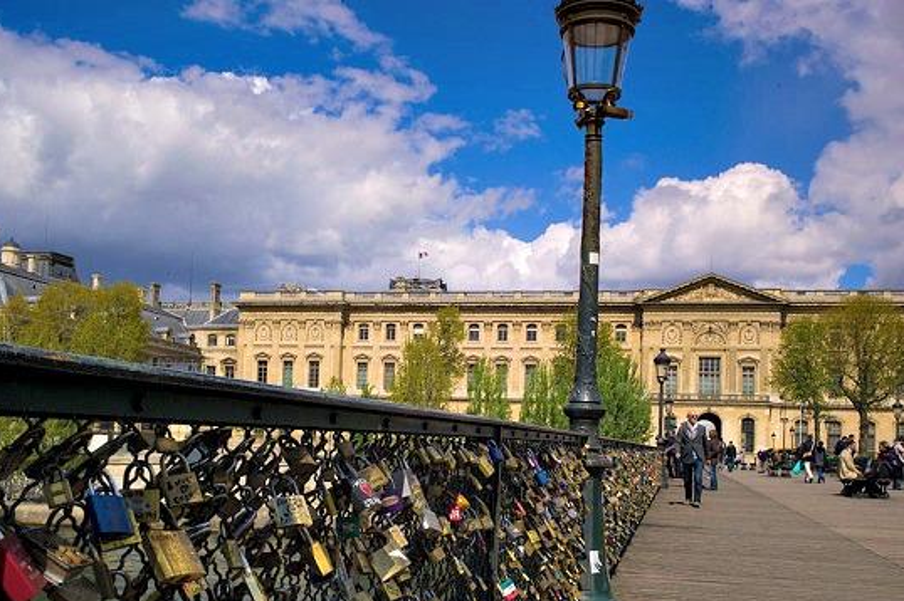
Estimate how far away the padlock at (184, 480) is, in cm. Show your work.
Edges: (172, 455), (188, 505)
True size ~ 8.8 cm
Size in the image = sqrt((188 - 172)**2 + (505 - 455)**2) = 52 px
Focal length ~ 990 px
Distance from the camera = focal length * true size / size in the image = 990 * 8.8 / 52 = 167.5 cm
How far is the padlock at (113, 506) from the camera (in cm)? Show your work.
Edges: (103, 476), (119, 541)
True size ~ 9.8 cm
Size in the image = sqrt((119 - 103)**2 + (541 - 476)**2) = 67 px
Distance from the camera = focal length * true size / size in the image = 990 * 9.8 / 67 = 144.8 cm
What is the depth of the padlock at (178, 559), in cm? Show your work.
Edges: (149, 557), (199, 557)
True size ~ 7.8 cm
Size in the image = 199 - 149 = 50 px
Distance from the camera = focal length * true size / size in the image = 990 * 7.8 / 50 = 154.4 cm
